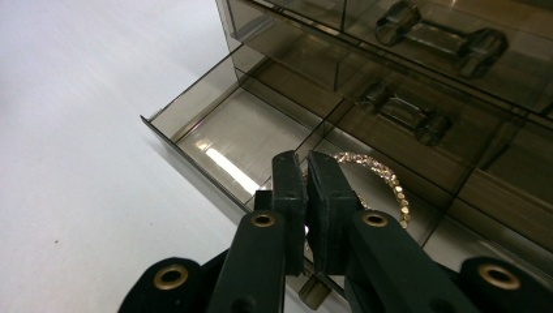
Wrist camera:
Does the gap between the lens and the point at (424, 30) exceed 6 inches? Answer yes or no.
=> no
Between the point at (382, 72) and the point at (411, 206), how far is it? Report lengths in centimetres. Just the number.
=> 7.3
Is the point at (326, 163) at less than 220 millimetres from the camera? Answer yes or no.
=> yes
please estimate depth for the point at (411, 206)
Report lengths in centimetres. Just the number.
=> 14.4
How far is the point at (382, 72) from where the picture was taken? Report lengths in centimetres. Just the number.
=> 11.1
